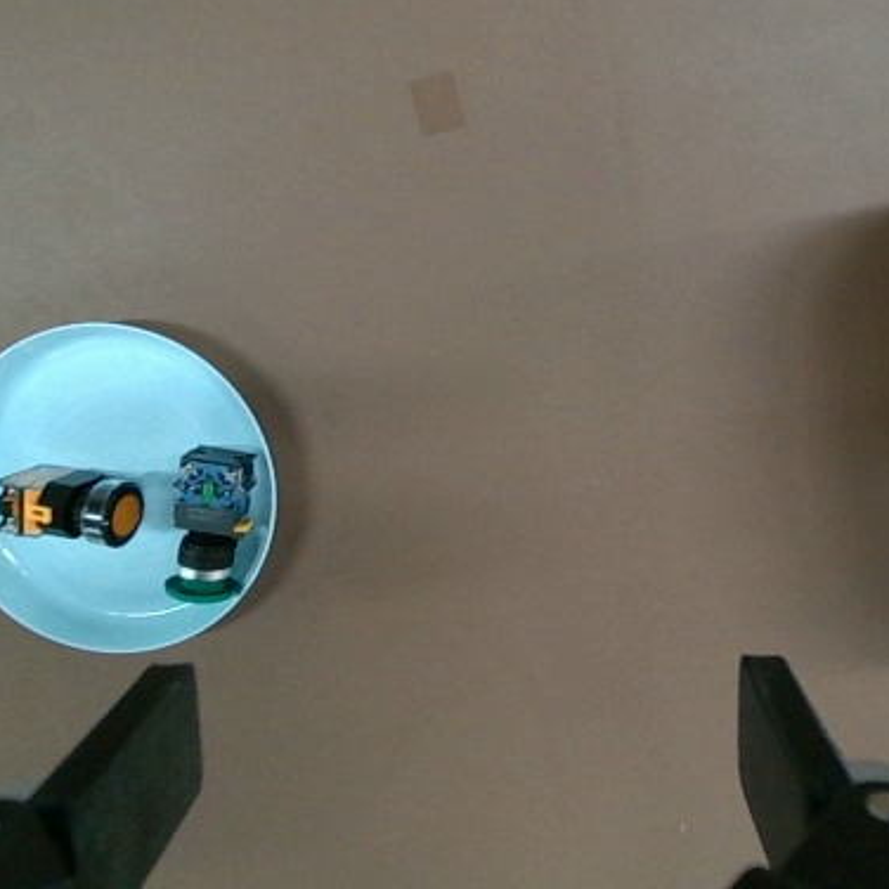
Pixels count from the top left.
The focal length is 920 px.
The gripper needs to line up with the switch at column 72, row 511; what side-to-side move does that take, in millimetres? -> left by 230 mm
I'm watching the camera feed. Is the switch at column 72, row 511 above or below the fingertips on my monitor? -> above
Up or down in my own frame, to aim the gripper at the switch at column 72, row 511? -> down
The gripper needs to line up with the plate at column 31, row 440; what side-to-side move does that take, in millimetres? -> left by 269 mm
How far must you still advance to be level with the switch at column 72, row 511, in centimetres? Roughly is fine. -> 31 cm
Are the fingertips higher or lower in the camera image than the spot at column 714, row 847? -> higher
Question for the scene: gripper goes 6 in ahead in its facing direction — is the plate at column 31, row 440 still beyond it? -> yep
